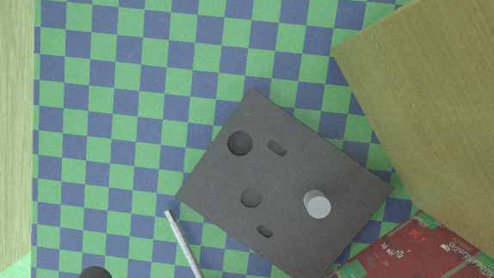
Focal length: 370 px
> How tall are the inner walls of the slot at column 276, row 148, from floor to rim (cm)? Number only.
0.4
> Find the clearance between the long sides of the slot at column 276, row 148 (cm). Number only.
0.6
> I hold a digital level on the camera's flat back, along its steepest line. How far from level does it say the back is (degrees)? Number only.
7
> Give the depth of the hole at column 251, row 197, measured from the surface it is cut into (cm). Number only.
0.4
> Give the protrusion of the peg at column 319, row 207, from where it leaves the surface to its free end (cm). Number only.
1.7
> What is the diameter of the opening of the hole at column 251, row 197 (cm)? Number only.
1.5
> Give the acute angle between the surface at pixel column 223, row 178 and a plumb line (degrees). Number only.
90
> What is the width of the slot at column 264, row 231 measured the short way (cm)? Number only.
0.6
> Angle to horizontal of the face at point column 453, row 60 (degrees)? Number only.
90
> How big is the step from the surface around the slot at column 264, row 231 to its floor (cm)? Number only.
0.4
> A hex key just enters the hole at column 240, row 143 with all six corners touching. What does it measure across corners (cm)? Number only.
1.7
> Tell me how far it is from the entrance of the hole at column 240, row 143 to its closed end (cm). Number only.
1.0
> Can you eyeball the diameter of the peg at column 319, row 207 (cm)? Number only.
1.5
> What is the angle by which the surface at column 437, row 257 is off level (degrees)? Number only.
90
